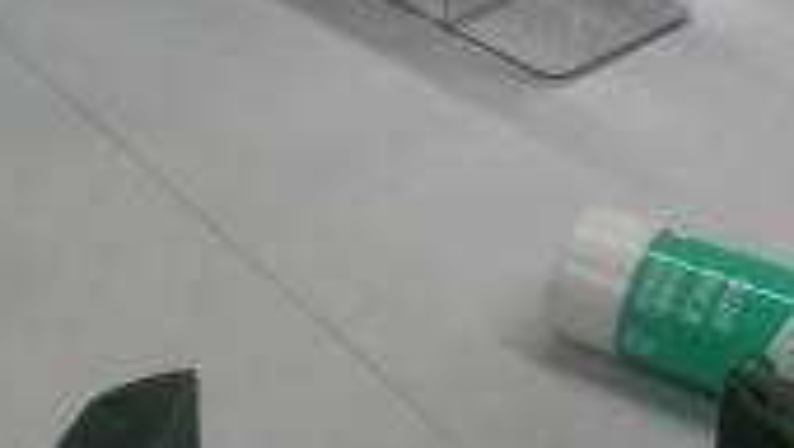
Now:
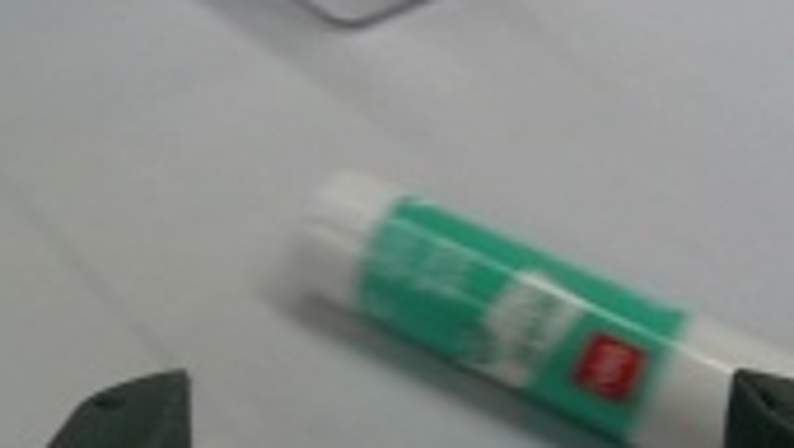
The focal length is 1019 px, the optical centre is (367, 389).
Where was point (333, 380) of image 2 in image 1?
[594, 423]
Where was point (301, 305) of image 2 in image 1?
[549, 348]
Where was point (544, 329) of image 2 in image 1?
out of view
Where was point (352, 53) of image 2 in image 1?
[565, 104]
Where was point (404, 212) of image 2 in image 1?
[662, 245]
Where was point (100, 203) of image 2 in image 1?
[332, 259]
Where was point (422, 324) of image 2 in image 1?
[691, 359]
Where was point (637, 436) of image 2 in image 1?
out of view
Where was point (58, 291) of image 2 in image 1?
[301, 345]
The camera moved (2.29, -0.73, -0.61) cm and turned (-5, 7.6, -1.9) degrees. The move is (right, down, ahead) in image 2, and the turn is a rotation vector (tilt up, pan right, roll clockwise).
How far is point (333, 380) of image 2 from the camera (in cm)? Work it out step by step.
In image 1: (594, 423)
Lens distortion: small
Without the rotation = (594, 423) rotated by (5, -7.6, 1.9) degrees = (456, 339)
Parallax in x = 456 − 333 = 123 px
Pixels from centre = 456 − 367 = 89 px
Depth = (focal length × move right − pixels from centre × move ahead) / parallax = (1019 × 2.29 − 89 × (-0.61)) / 123 = (2333.51 − (-54.29)) / 123 = 2387.8 / 123 = 19.4 cm
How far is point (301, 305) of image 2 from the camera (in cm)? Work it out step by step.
In image 1: (549, 348)
Lens distortion: small
Without the rotation = (549, 348) rotated by (5, -7.6, 1.9) degrees = (415, 263)
Parallax in x = 415 − 301 = 114 px
Pixels from centre = 415 − 367 = 48 px
Depth = (focal length × move right − pixels from centre × move ahead) / parallax = (1019 × 2.29 − 48 × (-0.61)) / 114 = (2333.51 − (-29.28)) / 114 = 2362.79 / 114 = 20.7 cm
